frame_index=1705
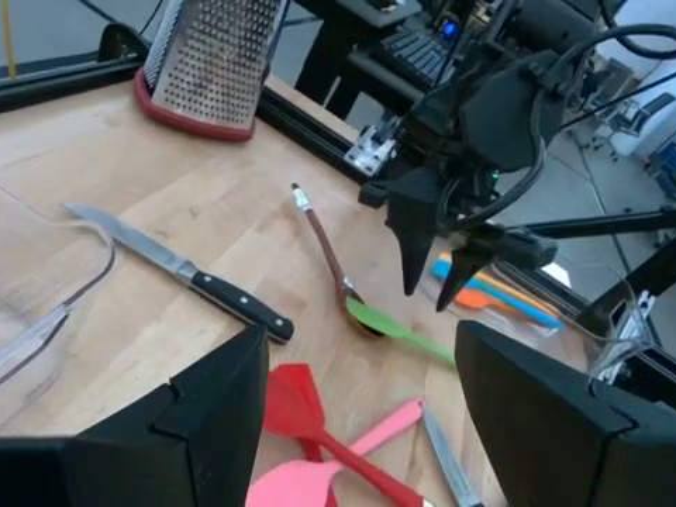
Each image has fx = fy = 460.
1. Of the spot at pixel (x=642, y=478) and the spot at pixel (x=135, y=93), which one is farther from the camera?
the spot at pixel (x=135, y=93)
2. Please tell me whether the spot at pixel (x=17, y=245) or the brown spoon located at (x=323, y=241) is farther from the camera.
the brown spoon located at (x=323, y=241)
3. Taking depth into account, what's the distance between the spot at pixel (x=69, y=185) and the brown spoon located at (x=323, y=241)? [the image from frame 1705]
25.3 centimetres
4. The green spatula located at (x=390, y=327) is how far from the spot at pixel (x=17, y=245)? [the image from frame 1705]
32.9 centimetres
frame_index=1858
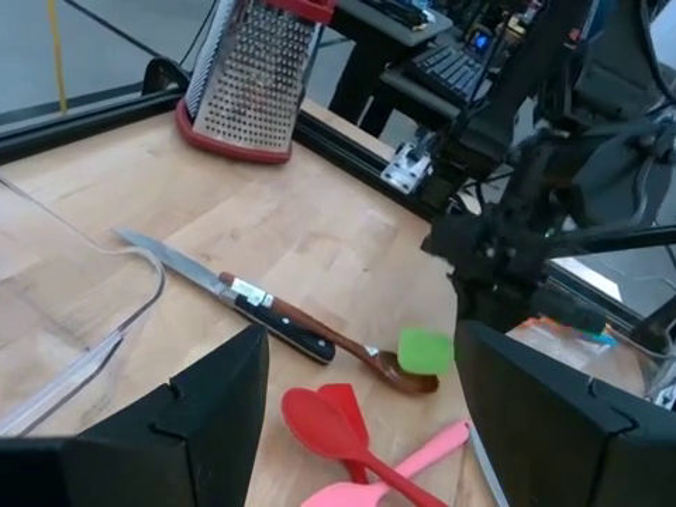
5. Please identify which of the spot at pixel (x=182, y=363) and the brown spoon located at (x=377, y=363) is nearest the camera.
the spot at pixel (x=182, y=363)
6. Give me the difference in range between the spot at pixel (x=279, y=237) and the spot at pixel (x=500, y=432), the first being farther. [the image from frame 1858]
41.5 centimetres
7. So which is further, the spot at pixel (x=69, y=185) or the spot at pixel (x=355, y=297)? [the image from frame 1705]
the spot at pixel (x=355, y=297)
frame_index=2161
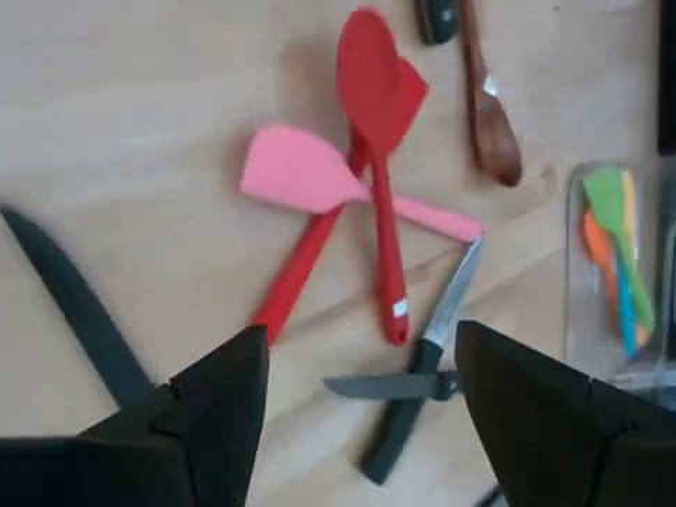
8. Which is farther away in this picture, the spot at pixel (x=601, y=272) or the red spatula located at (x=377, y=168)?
the spot at pixel (x=601, y=272)
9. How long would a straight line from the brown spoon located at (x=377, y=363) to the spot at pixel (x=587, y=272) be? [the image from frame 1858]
49.2 centimetres
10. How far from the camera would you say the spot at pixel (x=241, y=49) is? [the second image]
50.5 centimetres
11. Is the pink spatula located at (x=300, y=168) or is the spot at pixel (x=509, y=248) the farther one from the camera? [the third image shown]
the spot at pixel (x=509, y=248)
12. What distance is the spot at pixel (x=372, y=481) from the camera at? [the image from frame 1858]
32.7 centimetres
